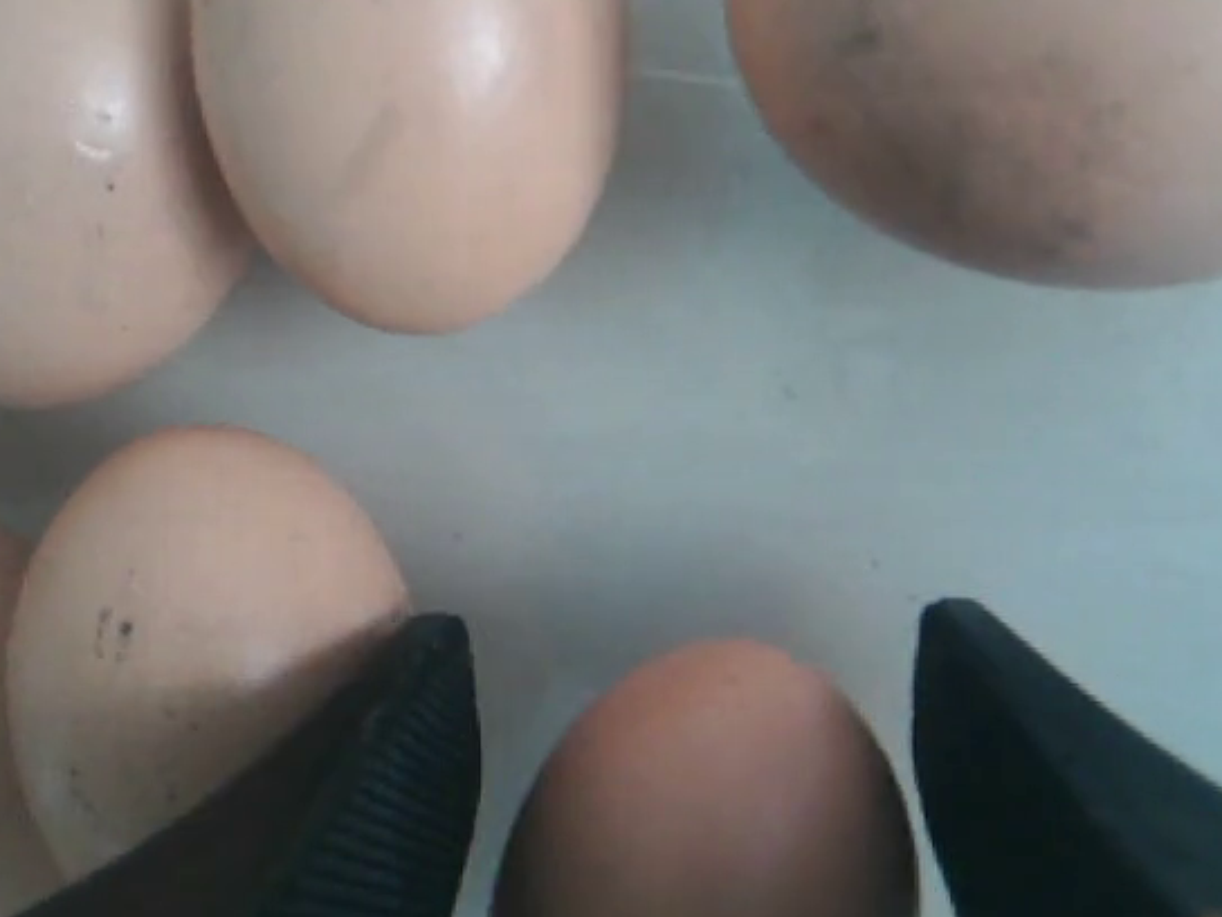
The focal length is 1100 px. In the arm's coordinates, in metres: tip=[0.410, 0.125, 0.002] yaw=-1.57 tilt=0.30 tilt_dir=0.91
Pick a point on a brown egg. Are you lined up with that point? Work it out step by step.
Brown egg: pixel (715, 819)
Where the gripper would land: (694, 691)
Error right in the image: about 0.008 m
Error up in the image: about 0.001 m
Image right, in the arm's axes = (cos(yaw), sin(yaw)) = (cos(-1.57), sin(-1.57)) = (0.001, -1.000)
Image up, in the arm's axes = (-sin(yaw), cos(yaw)) = (1.000, 0.001)
Move = error right * image right + error up * image up = 0.008 * (0.001, -1.000) + 0.001 * (1.000, 0.001) = (0.001, -0.008) m
Target = tip + move = (0.410, 0.125) + (0.001, -0.008) = (0.411, 0.117) m
Length of the move = sqrt(0.001^2 + (-0.008)^2) = 0.008 m
Lined up (within 0.02 m)? 0.008 < 0.02, so yes
